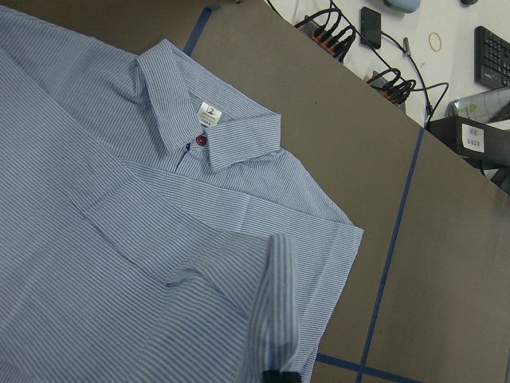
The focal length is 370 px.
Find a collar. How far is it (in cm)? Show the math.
Location: (207, 132)
Edge pixels: (144, 80), (258, 156)
Apparent size = √((258 - 144)² + (156 - 80)²) = 137 px
Real size ≈ 15.2 cm
Depth = focal length × real size / apparent size = 370 × 15.2 / 137 = 41.1 cm
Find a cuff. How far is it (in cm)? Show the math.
Location: (276, 310)
Edge pixels: (252, 307), (298, 317)
Apparent size = √((298 - 252)² + (317 - 307)²) = 47 px
Real size ≈ 2.2 cm
Depth = focal length × real size / apparent size = 370 × 2.2 / 47 = 17.3 cm
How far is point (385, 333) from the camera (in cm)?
55.9
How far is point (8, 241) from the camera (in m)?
0.32
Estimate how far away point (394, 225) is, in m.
0.58
